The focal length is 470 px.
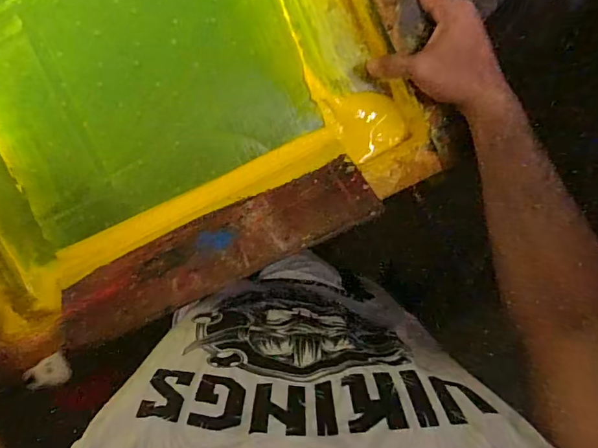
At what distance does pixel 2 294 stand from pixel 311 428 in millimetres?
476

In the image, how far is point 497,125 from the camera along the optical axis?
0.48m

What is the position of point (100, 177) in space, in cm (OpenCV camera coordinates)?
(-24.5, -5.9, 55.3)

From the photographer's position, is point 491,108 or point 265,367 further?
point 491,108

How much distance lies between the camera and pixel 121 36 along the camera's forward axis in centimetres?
52.7

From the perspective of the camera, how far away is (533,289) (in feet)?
1.53

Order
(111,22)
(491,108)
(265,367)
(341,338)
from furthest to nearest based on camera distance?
1. (111,22)
2. (491,108)
3. (341,338)
4. (265,367)

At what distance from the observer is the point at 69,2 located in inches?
20.34

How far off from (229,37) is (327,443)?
1.452ft

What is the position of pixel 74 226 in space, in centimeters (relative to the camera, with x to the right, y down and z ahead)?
(-28.7, 0.3, 56.5)

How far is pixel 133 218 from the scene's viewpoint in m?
0.57

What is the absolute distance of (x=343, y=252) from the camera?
0.62 m

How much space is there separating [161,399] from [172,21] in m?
0.42

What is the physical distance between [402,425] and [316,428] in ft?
0.16

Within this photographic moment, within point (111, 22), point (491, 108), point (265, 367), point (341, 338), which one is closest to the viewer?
point (265, 367)

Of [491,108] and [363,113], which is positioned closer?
[491,108]

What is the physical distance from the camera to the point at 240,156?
566mm

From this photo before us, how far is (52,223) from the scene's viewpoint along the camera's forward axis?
0.56m

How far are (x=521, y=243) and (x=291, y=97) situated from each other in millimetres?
282

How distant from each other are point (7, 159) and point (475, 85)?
52.2 centimetres

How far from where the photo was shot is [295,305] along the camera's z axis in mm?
473

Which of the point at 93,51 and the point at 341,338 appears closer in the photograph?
the point at 341,338

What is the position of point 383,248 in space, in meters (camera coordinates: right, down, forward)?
(0.101, 0.031, 0.606)
